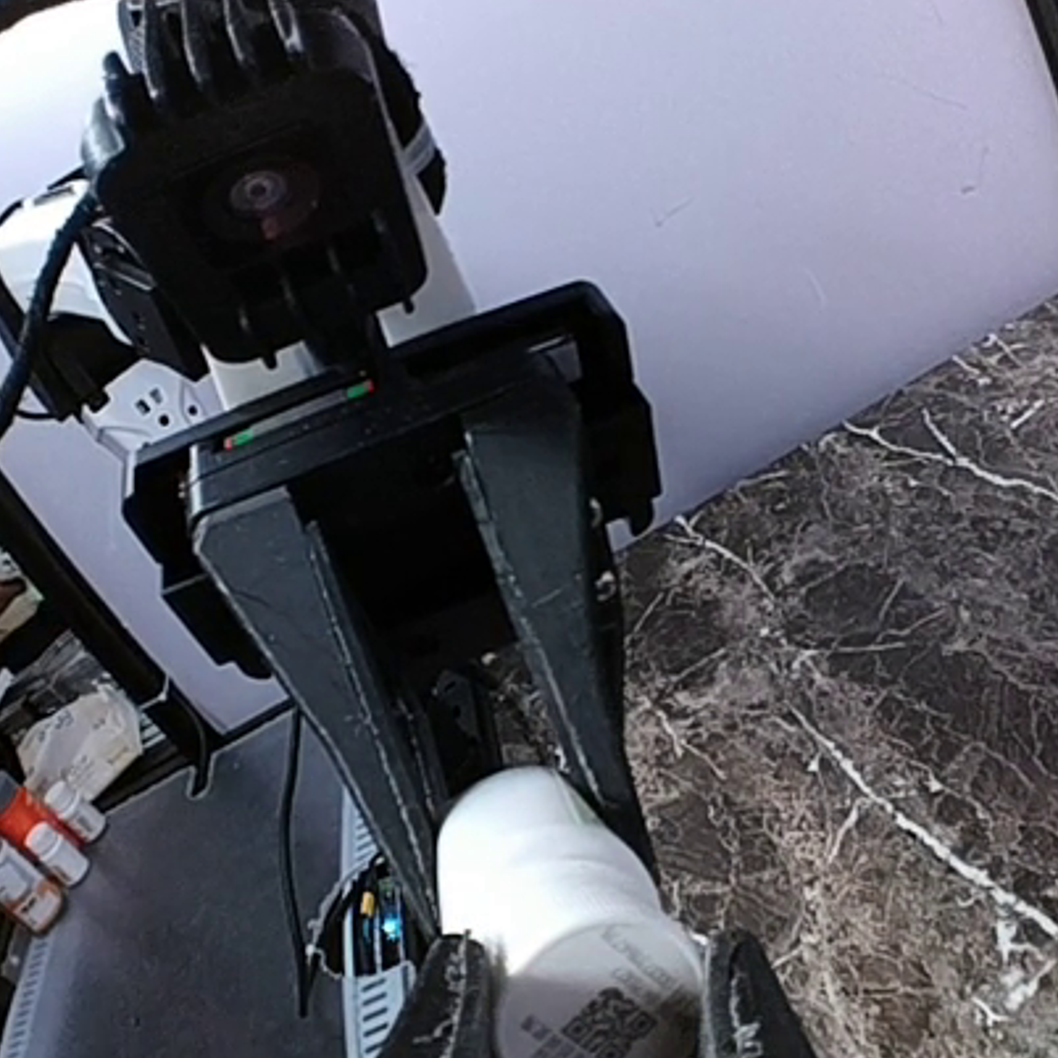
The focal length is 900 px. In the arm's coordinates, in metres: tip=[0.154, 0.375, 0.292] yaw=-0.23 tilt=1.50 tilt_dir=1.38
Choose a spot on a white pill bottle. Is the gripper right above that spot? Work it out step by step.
White pill bottle: at (596, 967)
Where the gripper would land: (595, 973)
Gap right in the picture ≈ 0.003 m
Gap up in the picture ≈ -0.004 m
Picture right, in the arm's axes = (cos(yaw), sin(yaw)) = (cos(-0.23), sin(-0.23)) = (0.974, -0.228)
Picture up, in the arm's axes = (-sin(yaw), cos(yaw)) = (0.228, 0.974)
Move = gap right · picture right + gap up · picture up = 0.003 · (0.974, -0.228) + (-0.004) · (0.228, 0.974) = (0.002, -0.005) m
Target = tip + move = (0.154, 0.375) + (0.002, -0.005) = (0.156, 0.370) m
Distance to move = √(0.002² + (-0.005)²) = 0.005 m
Lined up (within 0.02 m)? 0.005 < 0.02, so yes
